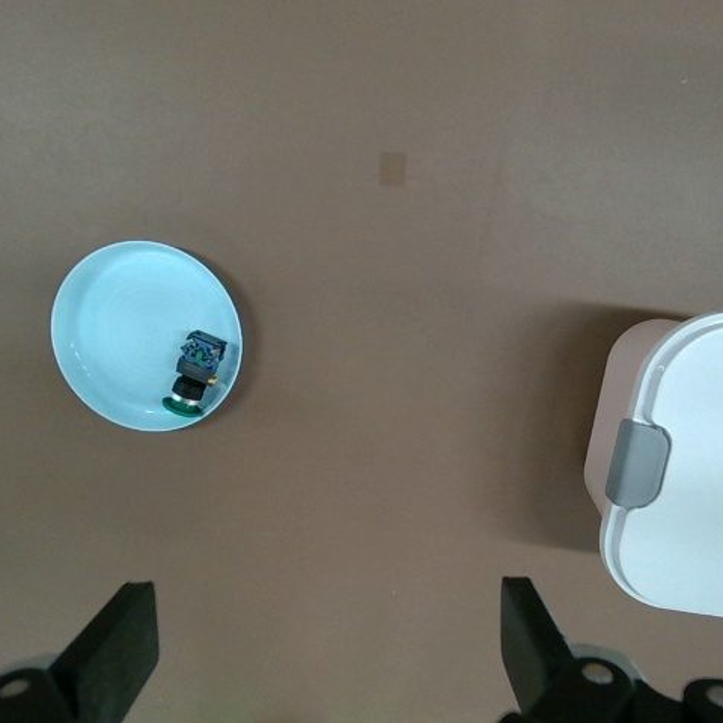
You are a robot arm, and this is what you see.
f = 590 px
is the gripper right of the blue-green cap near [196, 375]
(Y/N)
Y.

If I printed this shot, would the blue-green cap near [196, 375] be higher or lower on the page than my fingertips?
Higher.

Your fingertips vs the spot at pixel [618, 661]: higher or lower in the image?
Higher.

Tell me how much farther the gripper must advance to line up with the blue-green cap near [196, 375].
0.379 m.

